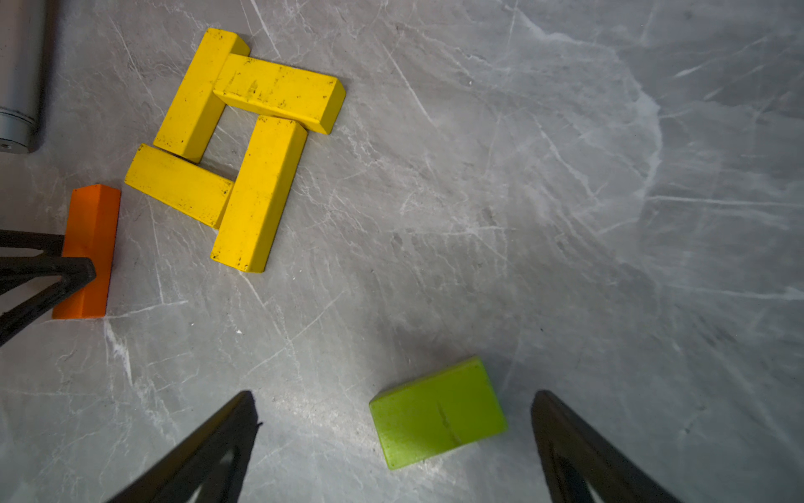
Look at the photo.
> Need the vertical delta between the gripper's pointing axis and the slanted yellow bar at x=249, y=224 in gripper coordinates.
Up: 0.023 metres.
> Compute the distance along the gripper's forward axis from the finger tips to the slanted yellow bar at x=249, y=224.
0.094 metres.
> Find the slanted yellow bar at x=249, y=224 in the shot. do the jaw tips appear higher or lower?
Lower.
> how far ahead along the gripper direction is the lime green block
0.022 metres.
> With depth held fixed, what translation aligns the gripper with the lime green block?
Right: 0.022 metres / down: 0.034 metres.
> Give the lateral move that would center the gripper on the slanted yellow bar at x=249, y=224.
Left: 0.088 metres.
